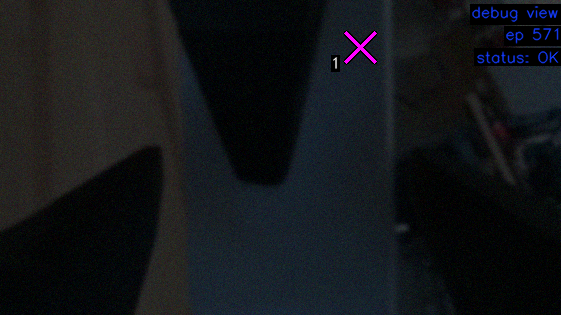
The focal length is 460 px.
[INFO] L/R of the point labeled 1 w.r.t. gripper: right
